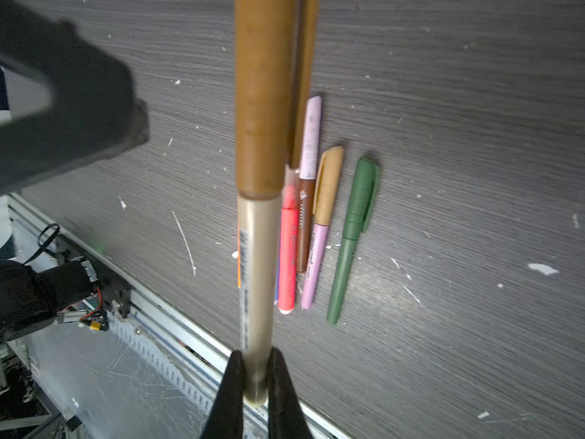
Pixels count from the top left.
Quick one: depth of pixel [472, 309]?
A) 30 cm
B) 20 cm
C) 13 cm
B
Say the depth of the tan pen at pixel [258, 273].
A) 7 cm
B) 14 cm
A
How far from the camera would you say pixel [457, 356] is?
A) 85 cm
B) 21 cm
C) 174 cm
D) 42 cm
B
Which would the camera see as farther away: pixel [412, 149] or pixel [173, 396]?
A) pixel [412, 149]
B) pixel [173, 396]
B
what depth is pixel [525, 199] at
A) 31 cm
B) 55 cm
C) 17 cm
C
